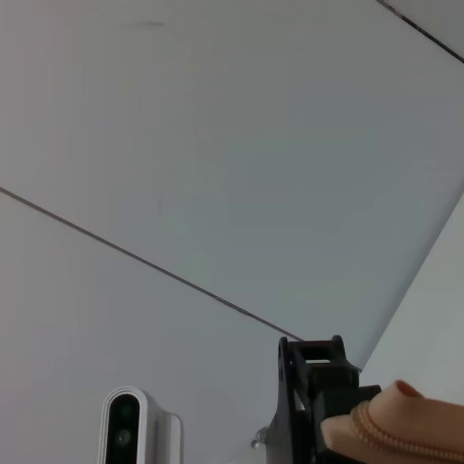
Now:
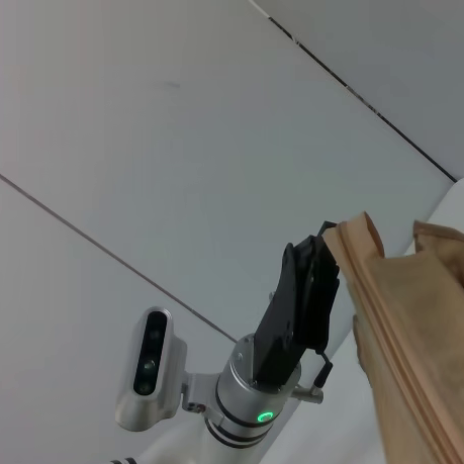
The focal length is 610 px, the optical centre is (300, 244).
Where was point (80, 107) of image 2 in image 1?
[41, 72]
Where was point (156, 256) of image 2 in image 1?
[163, 242]
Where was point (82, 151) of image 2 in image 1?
[53, 127]
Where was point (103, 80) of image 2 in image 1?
[64, 33]
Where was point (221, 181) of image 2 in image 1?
[229, 141]
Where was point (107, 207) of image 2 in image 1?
[96, 192]
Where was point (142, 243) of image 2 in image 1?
[144, 229]
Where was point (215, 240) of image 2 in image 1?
[232, 213]
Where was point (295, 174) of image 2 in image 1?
[318, 120]
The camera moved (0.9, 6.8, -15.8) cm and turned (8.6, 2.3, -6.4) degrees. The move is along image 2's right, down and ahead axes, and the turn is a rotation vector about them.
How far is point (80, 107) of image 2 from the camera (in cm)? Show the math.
Same point in image 1: (41, 72)
Lens distortion: small
Corrected for the turn = (41, 72) rotated by (-8.6, -2.3, 6.4) degrees = (37, 137)
Parallax in x = 37 − 80 = -43 px
Pixels from centre = 37 − 300 = -263 px
Depth = (focal length × move right − pixels from centre × move ahead) ÷ parallax = (610 × 0.9 − (-263) × (-15.8)) ÷ (-43) = (549 − 4155.4) ÷ (-43) = -3606.4 ÷ (-43) = 83.9 cm
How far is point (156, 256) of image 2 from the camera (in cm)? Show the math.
Same point in image 1: (163, 242)
Lens distortion: small
Corrected for the turn = (163, 242) rotated by (-8.6, -2.3, 6.4) degrees = (132, 317)
Parallax in y = 317 − 256 = 61 px
Pixels from centre = 317 − 244 = 73 px
Depth = (focal length × move down − pixels from centre × move ahead) ÷ parallax = (610 × 6.8 − 73 × (-15.8)) ÷ 61 = (4148 − (-1153.4)) ÷ 61 = 5301.4 ÷ 61 = 86.9 cm
